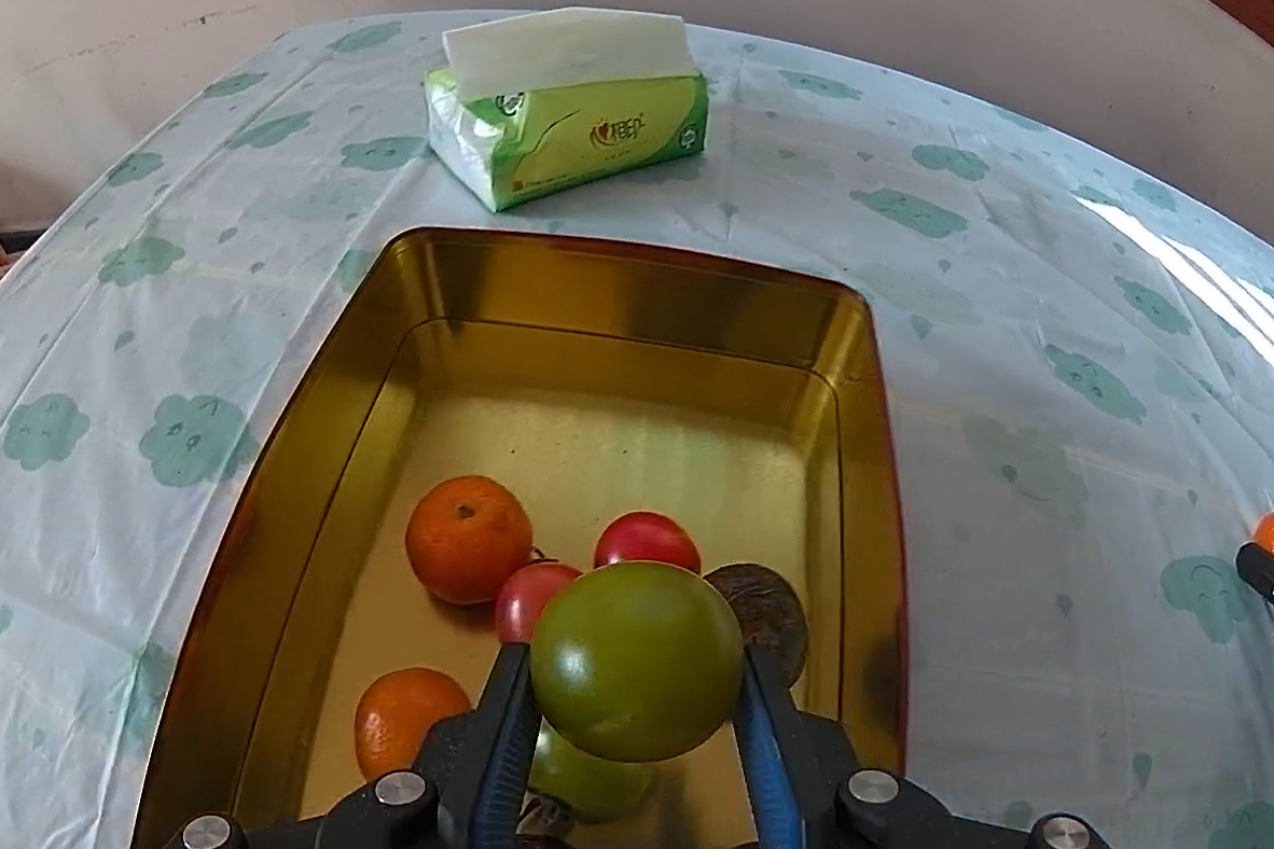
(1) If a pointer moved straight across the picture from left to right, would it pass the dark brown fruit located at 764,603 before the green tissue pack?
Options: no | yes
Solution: no
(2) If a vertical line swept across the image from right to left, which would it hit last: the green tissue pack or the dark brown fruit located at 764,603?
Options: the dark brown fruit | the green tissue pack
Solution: the green tissue pack
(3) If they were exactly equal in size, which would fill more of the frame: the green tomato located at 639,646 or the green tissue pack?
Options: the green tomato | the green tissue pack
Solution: the green tomato
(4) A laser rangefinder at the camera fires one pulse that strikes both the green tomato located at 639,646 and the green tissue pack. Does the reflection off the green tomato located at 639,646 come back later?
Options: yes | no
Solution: no
